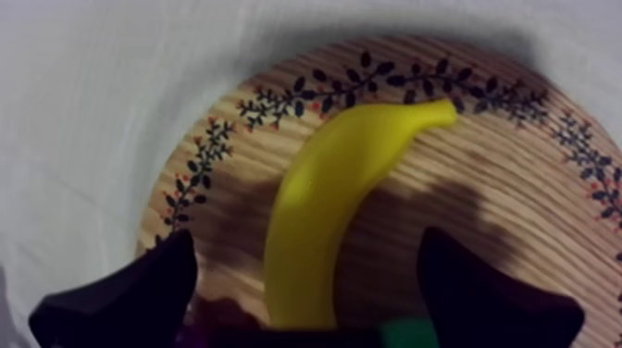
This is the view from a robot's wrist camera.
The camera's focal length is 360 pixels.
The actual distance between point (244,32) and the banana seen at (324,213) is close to 4.3 inches.
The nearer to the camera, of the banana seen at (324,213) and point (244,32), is the banana seen at (324,213).
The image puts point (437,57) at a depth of 5.9 inches.
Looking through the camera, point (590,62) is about 5.6 inches away.
